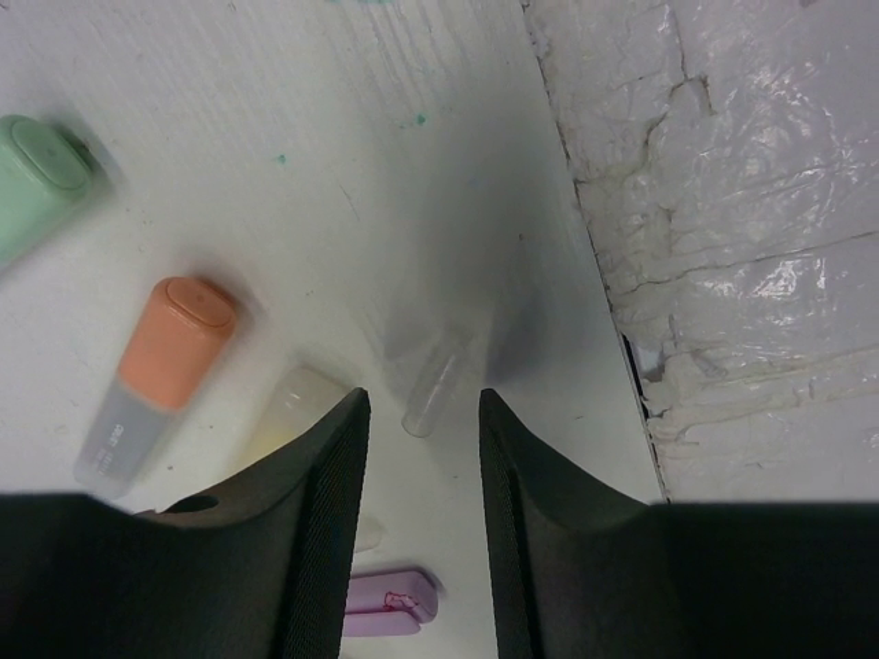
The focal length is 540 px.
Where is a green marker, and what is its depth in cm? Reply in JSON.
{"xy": [44, 175], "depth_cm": 12.5}
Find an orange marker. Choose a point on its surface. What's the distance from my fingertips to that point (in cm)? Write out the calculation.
Where the fingertips would meet: at (418, 422), depth ≈ 14.8 cm
Orange marker: at (184, 330), depth ≈ 14.3 cm
Forward = object depth - fingertip depth = 14.3 - 14.8 = -0.5 cm
Right of the fingertips ≈ -6.2 cm
Down from the fingertips ≈ -2.5 cm
Distance = sqrt(forward^2 + right^2 + down^2) = sqrt((-0.5)^2 + (-6.2)^2 + (-2.5)^2) = 6.7 cm
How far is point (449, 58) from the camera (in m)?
0.110
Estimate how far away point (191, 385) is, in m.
0.158
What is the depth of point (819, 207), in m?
0.108
